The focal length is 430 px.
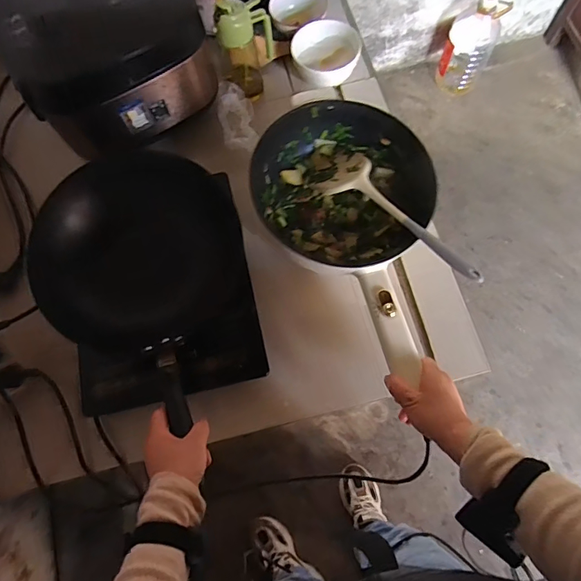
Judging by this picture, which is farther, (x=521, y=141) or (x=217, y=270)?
(x=521, y=141)

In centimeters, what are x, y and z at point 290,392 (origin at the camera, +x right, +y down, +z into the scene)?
(0.1, 16.3, 68.6)

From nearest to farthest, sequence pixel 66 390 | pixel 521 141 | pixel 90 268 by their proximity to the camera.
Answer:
pixel 90 268 < pixel 66 390 < pixel 521 141

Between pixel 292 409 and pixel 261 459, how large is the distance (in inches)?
27.17

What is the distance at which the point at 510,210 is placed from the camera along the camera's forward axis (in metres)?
1.467

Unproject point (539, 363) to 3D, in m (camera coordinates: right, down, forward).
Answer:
(0.747, 0.219, 1.287)

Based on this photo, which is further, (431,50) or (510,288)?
(431,50)

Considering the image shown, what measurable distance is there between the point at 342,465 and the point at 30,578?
2.560 ft

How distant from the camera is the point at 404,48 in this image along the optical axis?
1.559m

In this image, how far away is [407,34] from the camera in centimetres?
150.7

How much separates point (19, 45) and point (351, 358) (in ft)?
2.270

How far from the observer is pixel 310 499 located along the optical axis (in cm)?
122.7

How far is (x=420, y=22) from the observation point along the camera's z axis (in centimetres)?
147.7

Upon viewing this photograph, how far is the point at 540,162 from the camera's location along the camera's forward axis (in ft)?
5.035

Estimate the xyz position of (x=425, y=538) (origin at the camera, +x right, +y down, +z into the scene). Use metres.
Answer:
(0.232, 0.426, 0.738)

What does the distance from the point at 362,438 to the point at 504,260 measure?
74.1cm

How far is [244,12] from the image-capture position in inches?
27.62

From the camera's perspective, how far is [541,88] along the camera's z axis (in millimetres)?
1592

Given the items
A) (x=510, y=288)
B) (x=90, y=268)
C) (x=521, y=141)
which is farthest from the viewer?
(x=521, y=141)

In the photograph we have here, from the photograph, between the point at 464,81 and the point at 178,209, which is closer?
the point at 178,209

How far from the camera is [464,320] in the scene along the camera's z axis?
695 millimetres

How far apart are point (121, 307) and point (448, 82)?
1515 mm

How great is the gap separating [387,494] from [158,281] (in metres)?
0.956
